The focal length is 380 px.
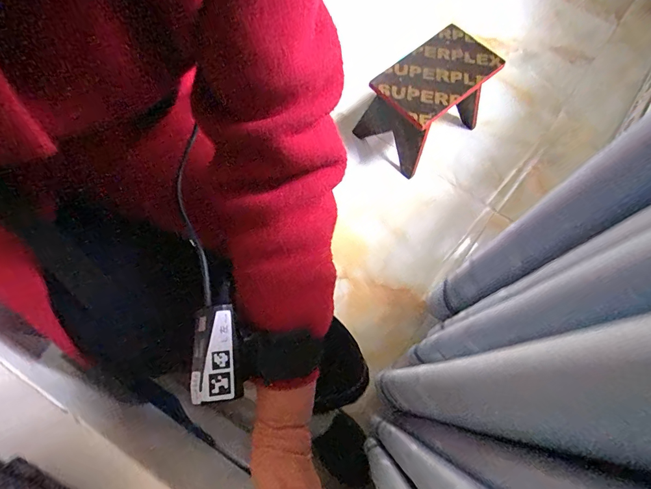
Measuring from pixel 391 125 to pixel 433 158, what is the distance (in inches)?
6.09

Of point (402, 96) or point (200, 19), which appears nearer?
point (200, 19)

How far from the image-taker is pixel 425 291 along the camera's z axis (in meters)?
0.836

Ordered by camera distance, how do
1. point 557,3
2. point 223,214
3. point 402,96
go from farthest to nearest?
point 557,3
point 402,96
point 223,214

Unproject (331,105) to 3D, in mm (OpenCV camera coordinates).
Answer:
(4, -101, 276)

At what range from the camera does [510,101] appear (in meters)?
1.078

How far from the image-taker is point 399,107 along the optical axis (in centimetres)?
78.6

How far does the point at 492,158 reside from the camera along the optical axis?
40.11 inches

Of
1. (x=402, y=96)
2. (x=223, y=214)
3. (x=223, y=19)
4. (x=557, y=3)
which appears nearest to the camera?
(x=223, y=19)

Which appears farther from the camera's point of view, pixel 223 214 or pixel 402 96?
pixel 402 96

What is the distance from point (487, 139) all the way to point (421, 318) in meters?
0.561

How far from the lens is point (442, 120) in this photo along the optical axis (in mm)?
1024

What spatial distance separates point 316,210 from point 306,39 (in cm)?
12.3

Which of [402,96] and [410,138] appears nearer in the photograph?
[402,96]

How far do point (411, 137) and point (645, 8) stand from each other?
0.794 metres

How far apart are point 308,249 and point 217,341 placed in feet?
0.330

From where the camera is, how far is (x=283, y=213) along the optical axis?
12.43 inches

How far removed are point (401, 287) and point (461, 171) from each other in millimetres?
361

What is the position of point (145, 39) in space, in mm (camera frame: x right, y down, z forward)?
(-148, -169, 314)

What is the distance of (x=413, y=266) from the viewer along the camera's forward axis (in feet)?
2.884

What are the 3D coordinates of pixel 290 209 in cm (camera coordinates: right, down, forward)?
(-2.9, -2.9, 31.3)

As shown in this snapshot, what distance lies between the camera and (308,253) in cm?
31.5

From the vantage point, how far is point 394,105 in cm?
79.6
